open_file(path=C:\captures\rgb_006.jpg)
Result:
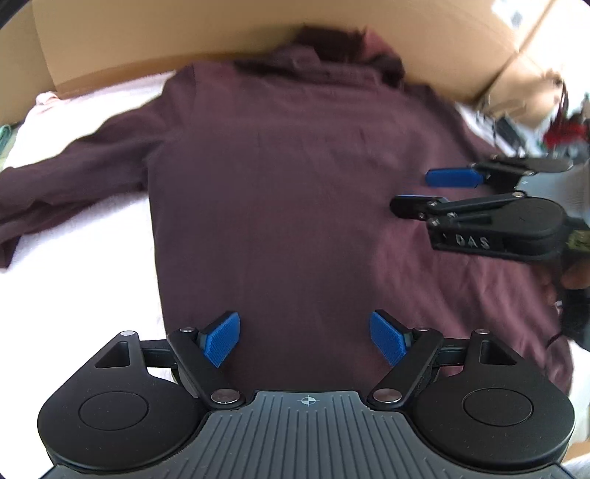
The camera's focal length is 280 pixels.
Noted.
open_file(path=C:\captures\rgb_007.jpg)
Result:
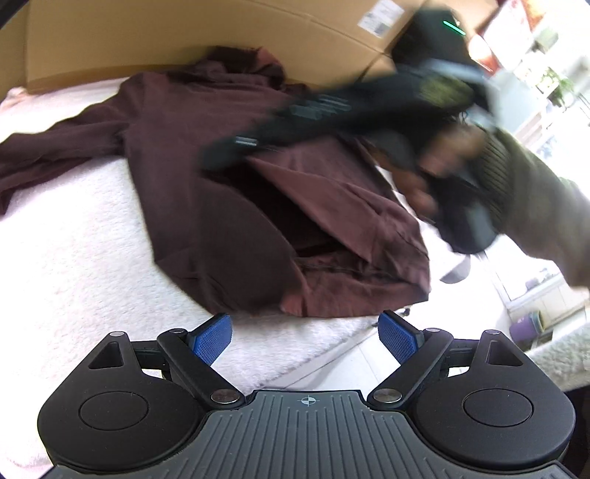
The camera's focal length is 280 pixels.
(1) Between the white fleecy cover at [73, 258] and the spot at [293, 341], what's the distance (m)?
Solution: approx 0.209 m
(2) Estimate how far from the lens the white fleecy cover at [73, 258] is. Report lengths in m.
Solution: It's about 0.173 m away.
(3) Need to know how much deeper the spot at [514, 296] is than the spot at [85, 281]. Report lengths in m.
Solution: Roughly 1.853 m.
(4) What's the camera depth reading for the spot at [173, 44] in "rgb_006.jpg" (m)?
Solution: Estimated at 0.217 m.
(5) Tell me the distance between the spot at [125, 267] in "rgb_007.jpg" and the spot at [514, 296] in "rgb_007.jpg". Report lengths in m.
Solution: approx 2.791 m
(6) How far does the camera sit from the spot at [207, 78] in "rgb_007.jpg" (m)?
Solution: 0.344 m, roughly.
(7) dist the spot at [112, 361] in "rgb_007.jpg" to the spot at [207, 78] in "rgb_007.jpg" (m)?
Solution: About 0.415 m, straight-line.
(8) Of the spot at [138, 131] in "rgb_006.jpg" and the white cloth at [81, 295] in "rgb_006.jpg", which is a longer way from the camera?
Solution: The spot at [138, 131] in "rgb_006.jpg" is the farther one.
